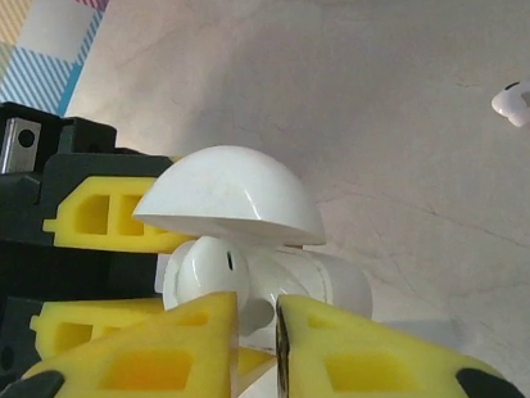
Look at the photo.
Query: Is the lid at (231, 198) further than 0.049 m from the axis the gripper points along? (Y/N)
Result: N.
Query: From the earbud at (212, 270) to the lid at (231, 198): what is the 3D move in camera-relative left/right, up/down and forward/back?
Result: 0.004 m right; 0.015 m up; 0.006 m back.
